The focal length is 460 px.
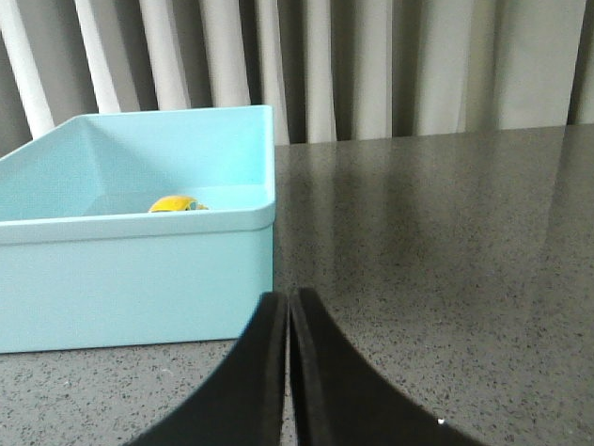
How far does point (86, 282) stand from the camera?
0.294 m

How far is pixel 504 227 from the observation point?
45.9 cm

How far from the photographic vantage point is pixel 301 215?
0.512 meters

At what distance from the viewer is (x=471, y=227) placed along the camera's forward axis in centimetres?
46.3

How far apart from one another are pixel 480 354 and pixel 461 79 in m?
0.555

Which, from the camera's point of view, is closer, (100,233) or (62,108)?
(100,233)

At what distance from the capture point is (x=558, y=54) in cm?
72.6

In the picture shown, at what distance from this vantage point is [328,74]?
72.0 centimetres

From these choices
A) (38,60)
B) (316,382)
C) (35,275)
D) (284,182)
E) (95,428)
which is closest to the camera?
(316,382)

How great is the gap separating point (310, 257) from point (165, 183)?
10.13 inches

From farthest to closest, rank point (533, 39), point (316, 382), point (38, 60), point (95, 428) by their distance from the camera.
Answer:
point (533, 39), point (38, 60), point (95, 428), point (316, 382)

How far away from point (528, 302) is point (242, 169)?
362mm

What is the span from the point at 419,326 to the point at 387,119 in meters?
0.506

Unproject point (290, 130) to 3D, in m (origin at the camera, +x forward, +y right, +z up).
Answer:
(0.777, -0.010, 0.157)

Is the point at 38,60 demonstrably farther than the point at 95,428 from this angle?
Yes

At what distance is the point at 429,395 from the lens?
27.3cm

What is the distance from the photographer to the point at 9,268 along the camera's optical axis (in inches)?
11.26

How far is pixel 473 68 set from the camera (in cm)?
73.5

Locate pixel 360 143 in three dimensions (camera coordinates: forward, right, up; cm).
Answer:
(75.1, 10.4, 13.0)

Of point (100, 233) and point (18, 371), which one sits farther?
point (18, 371)

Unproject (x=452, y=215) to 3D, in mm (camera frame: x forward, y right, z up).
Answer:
(488, 164, 8)

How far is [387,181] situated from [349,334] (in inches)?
12.12

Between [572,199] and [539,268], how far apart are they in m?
0.160
